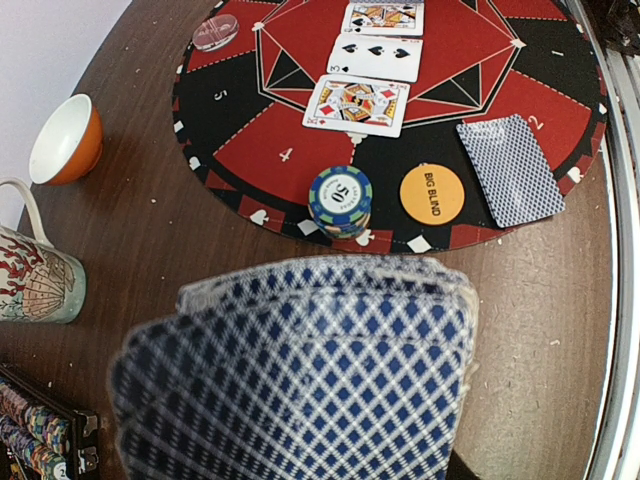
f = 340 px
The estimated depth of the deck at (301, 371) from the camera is 48 millimetres.
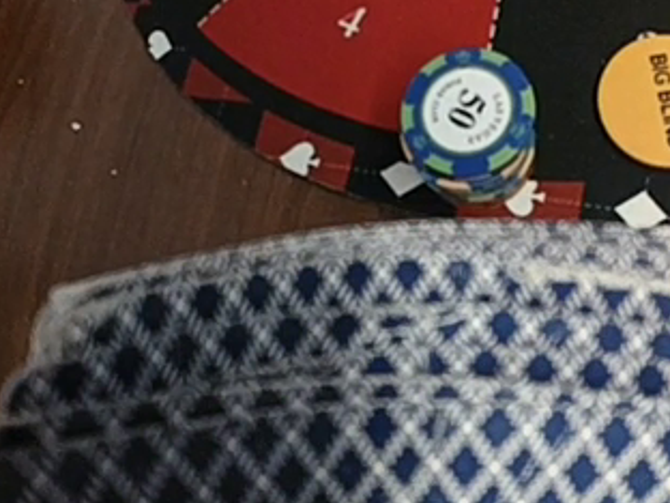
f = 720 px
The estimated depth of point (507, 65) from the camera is 201 millimetres.
